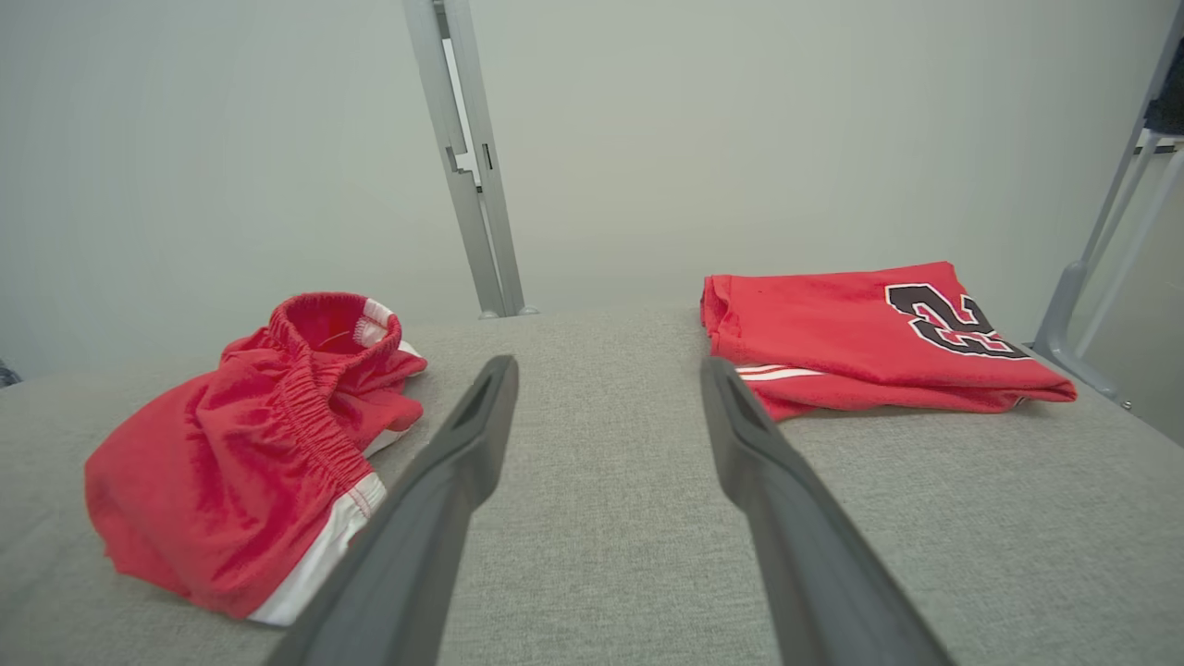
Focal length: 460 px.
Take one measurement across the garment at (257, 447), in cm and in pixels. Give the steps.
True size ≈ 18.8 cm
Edge pixels: (159, 586), (364, 297)
Apparent size = √((364 - 159)² + (586 - 297)²) = 354 px
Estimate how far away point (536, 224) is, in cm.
71.2
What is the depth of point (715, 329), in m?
0.363
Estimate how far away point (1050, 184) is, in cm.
69.6
